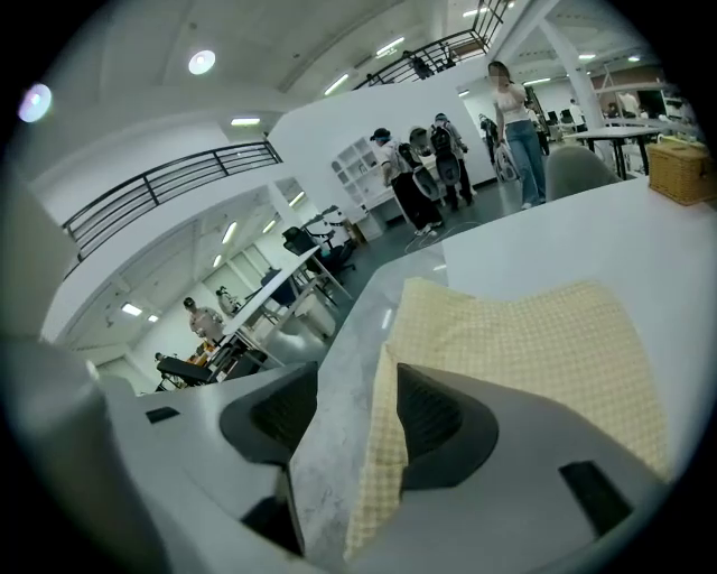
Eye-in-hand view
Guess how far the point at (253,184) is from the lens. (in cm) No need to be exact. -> 291
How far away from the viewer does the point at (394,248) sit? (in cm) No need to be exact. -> 253
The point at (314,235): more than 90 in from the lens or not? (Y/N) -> Y
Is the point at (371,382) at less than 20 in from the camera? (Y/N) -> Y
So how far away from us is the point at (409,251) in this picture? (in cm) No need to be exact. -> 219
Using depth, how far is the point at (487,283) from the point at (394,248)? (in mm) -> 2388
